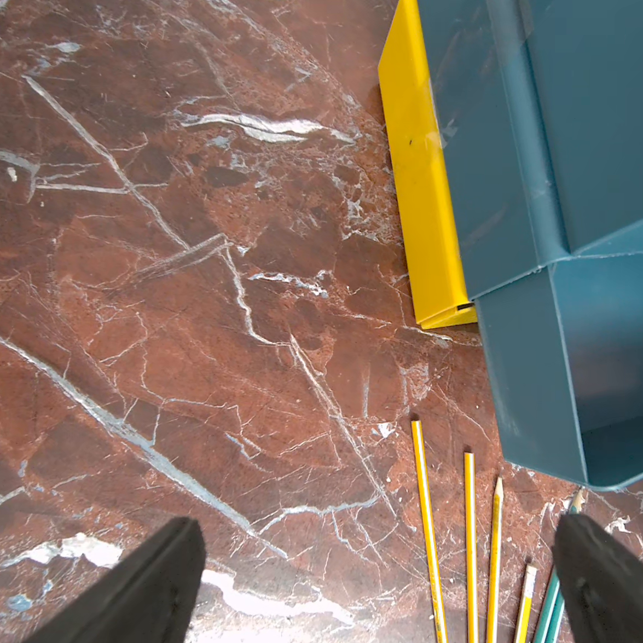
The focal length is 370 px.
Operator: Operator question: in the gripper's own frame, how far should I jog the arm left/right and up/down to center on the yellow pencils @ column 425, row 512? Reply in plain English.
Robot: The sideways and vertical offset from the gripper's axis to the yellow pencils @ column 425, row 512 is 3.4cm right and 14.2cm down.
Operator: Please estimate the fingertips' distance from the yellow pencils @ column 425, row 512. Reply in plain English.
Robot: The gap between the jaw tips and the yellow pencils @ column 425, row 512 is about 18.7cm.
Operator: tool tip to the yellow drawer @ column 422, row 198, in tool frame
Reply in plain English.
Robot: The fingertips will meet the yellow drawer @ column 422, row 198 after a gripper-frame move of 3.0cm right, 4.8cm up and 19.1cm forward.
